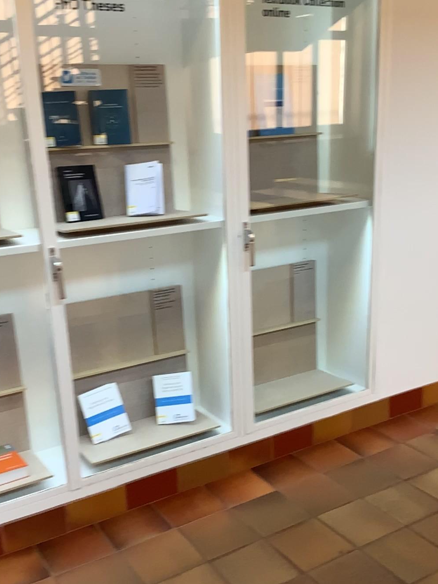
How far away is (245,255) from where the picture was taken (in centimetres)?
303

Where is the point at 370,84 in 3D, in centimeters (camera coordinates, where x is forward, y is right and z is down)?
(317, 68, -93)

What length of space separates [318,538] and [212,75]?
185 centimetres

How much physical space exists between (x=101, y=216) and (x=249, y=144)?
0.86 meters

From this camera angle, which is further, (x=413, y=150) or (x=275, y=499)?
(x=413, y=150)

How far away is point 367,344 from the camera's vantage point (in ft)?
11.4

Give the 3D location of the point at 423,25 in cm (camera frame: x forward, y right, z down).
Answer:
(323, 94, -122)

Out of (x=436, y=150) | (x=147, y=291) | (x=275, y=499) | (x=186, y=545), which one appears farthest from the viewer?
(x=436, y=150)

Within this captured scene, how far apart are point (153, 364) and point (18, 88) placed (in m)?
1.32

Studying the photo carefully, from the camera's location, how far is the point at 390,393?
362cm

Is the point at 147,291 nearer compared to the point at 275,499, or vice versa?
the point at 275,499

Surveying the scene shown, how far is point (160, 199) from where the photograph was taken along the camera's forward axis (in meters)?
3.04

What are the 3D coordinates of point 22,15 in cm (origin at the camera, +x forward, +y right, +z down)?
(260, -72, -101)

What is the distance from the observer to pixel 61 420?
268 centimetres

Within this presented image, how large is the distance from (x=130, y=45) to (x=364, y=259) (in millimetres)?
1440

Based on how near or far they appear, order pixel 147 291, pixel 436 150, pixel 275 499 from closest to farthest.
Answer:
pixel 275 499 → pixel 147 291 → pixel 436 150

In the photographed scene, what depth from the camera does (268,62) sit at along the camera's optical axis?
3.30 meters

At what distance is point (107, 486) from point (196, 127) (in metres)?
1.55

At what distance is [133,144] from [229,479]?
4.96ft

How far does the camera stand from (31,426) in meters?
2.95

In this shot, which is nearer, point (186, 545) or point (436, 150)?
point (186, 545)

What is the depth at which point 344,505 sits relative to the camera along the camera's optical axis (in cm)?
283

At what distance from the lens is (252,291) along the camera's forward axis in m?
3.47
